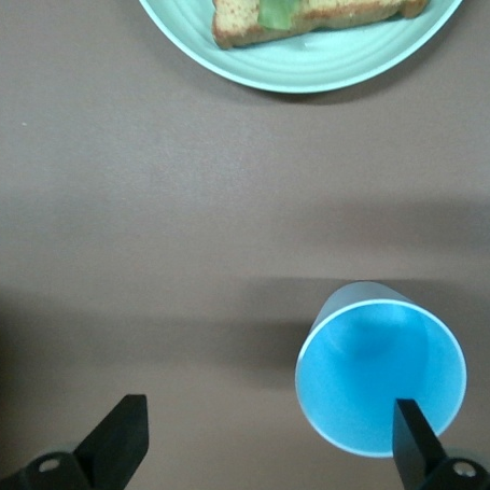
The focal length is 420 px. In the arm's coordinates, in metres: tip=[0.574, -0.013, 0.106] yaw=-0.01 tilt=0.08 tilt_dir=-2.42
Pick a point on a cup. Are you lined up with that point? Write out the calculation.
Cup: pixel (376, 349)
Going straight down, the gripper lands at: (292, 333)
Error right in the image ≈ 0.055 m
Error up in the image ≈ -0.009 m
Image right, in the arm's axes = (cos(yaw), sin(yaw)) = (cos(-0.01), sin(-0.01)) = (1.000, -0.010)
Image up, in the arm's axes = (-sin(yaw), cos(yaw)) = (0.010, 1.000)
Move = error right × image right + error up × image up = 0.055 × (1.000, -0.010) + (-0.009) × (0.010, 1.000) = (0.055, -0.010) m
Target = tip + move = (0.574, -0.013) + (0.055, -0.010) = (0.629, -0.023) m
Distance to move = √(0.055² + (-0.010)²) = 0.056 m
Lined up (within 0.02 m)? 0.056 ≥ 0.02, so no
